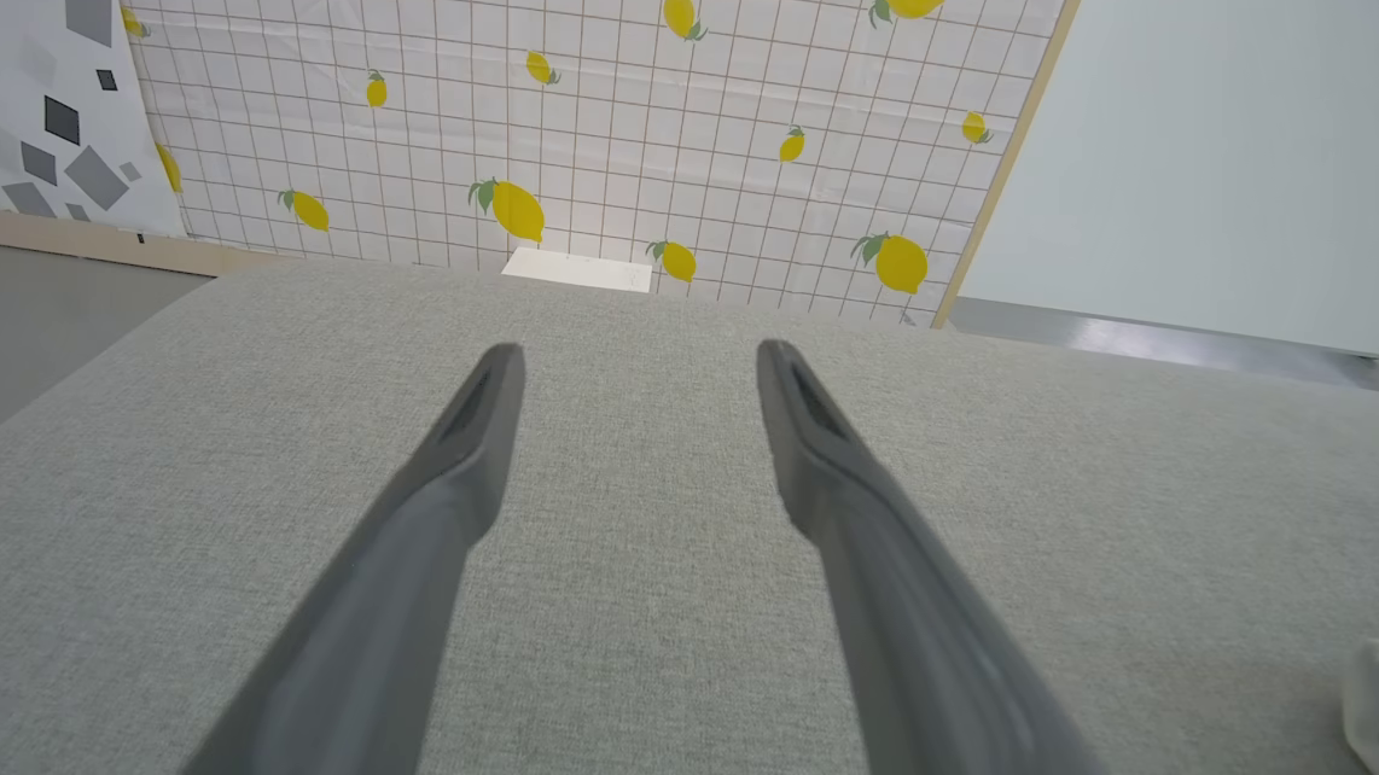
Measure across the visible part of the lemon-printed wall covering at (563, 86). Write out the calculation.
Physical size ≈ 119.9 cm
Opposite edges: (130, 36), (1011, 139)
Size in pixels = √((1011 - 130)² + (139 - 36)²) = 887 px
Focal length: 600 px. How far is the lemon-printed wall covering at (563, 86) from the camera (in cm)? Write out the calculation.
Depth = focal length · physical size / size in pixels = 600 · 119.9 / 887 = 81.1 cm
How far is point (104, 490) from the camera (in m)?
0.235
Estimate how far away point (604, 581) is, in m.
0.213
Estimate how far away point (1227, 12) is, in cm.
78.2
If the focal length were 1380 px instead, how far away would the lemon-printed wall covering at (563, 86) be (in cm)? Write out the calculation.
Depth = focal length · physical size / size in pixels = 1380 · 119.9 / 887 = 186.5 cm
